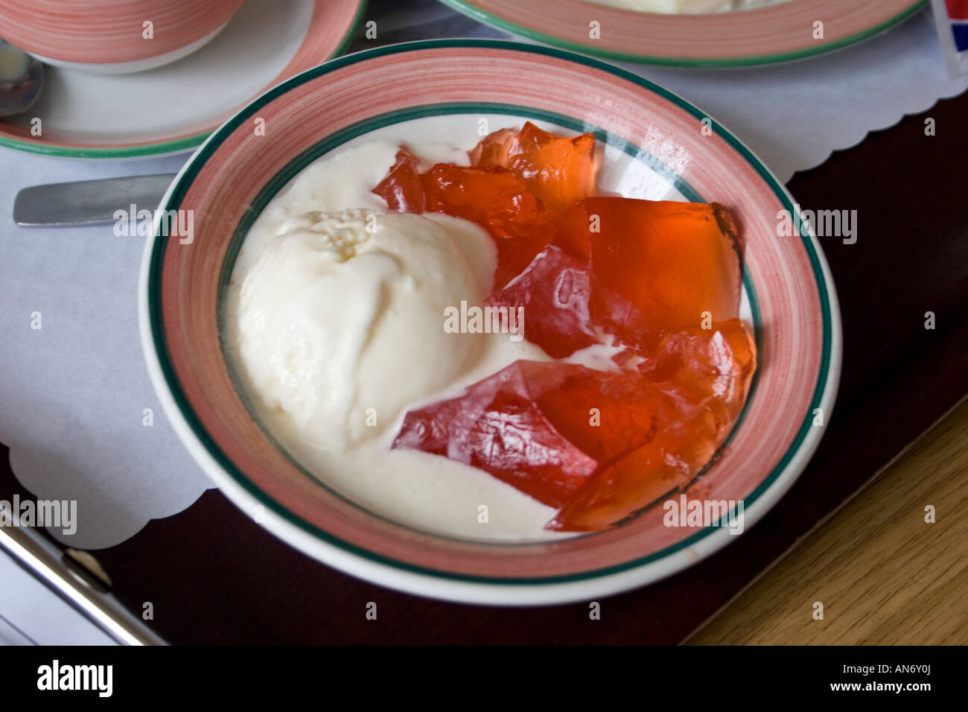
the scoop of vanilla ice cream at (354, 321) real width (inches):
2.3
measured distance the red jelly cube at (536, 426) to the red jelly dessert at (589, 306) (inches):
1.5
the red jelly cube at (536, 426) grasp width (inches):
1.3
the red jelly dessert at (589, 306) real width (inches):
3.8
